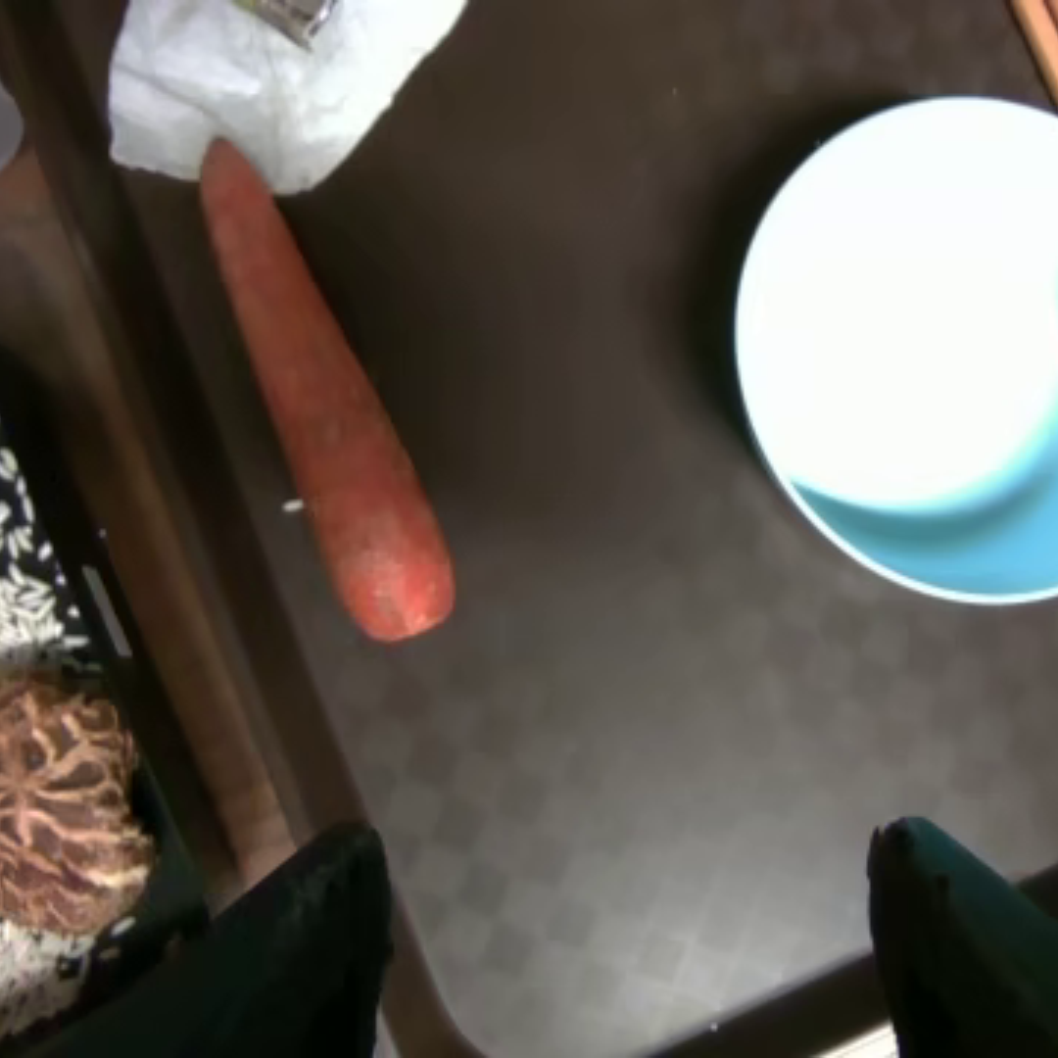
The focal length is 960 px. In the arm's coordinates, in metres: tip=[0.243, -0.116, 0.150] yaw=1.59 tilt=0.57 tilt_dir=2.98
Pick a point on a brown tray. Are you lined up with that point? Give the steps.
Brown tray: at (621, 759)
Going straight down, the gripper lands at: (558, 719)
Gap right in the picture ≈ 0.017 m
Gap up in the picture ≈ -0.010 m
Picture right, in the arm's axes = (cos(yaw), sin(yaw)) = (cos(1.59), sin(1.59)) = (-0.019, 1.000)
Picture up, in the arm's axes = (-sin(yaw), cos(yaw)) = (-1.000, -0.019)
Move = gap right × picture right + gap up × picture up = 0.017 × (-0.019, 1.000) + (-0.010) × (-1.000, -0.019) = (0.010, 0.017) m
Target = tip + move = (0.243, -0.116) + (0.010, 0.017) = (0.253, -0.099) m
Distance to move = √(0.010² + 0.017²) = 0.01972 m
Lined up (within 0.02 m)? 0.01972 < 0.02, so yes
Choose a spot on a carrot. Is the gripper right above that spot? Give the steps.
Carrot: at (354, 474)
Going straight down, the gripper lands at: (558, 719)
Gap right in the picture ≈ -0.050 m
Gap up in the picture ≈ 0.060 m
Picture right, in the arm's axes = (cos(yaw), sin(yaw)) = (cos(1.59), sin(1.59)) = (-0.019, 1.000)
Picture up, in the arm's axes = (-sin(yaw), cos(yaw)) = (-1.000, -0.019)
Move = gap right × picture right + gap up × picture up = -0.050 × (-0.019, 1.000) + 0.060 × (-1.000, -0.019) = (-0.059, -0.051) m
Target = tip + move = (0.243, -0.116) + (-0.059, -0.051) = (0.184, -0.167) m
Distance to move = √((-0.059)² + (-0.051)²) = 0.078 m
Lined up (within 0.02 m)? 0.078 ≥ 0.02, so no
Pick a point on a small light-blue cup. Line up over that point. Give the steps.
Small light-blue cup: at (871, 268)
Going straight down, the gripper lands at: (558, 719)
Gap right in the picture ≈ 0.084 m
Gap up in the picture ≈ 0.124 m
Picture right, in the arm's axes = (cos(yaw), sin(yaw)) = (cos(1.59), sin(1.59)) = (-0.019, 1.000)
Picture up, in the arm's axes = (-sin(yaw), cos(yaw)) = (-1.000, -0.019)
Move = gap right × picture right + gap up × picture up = 0.084 × (-0.019, 1.000) + 0.124 × (-1.000, -0.019) = (-0.126, 0.082) m
Target = tip + move = (0.243, -0.116) + (-0.126, 0.082) = (0.117, -0.034) m
Distance to move = √((-0.126)² + 0.082²) = 0.150 m
Already lined up (within 0.02 m)? 0.150 ≥ 0.02, so no
